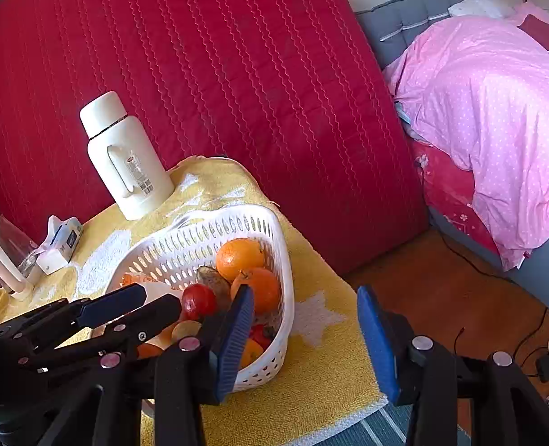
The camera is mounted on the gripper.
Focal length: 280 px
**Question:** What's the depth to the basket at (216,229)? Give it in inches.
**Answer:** The distance between the lens and the basket at (216,229) is 10.0 inches.

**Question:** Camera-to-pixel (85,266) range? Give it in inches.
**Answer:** Pixel (85,266) has a depth from the camera of 16.8 inches.

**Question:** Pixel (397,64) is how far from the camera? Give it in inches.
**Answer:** Along the camera's viewing axis, pixel (397,64) is 41.9 inches out.

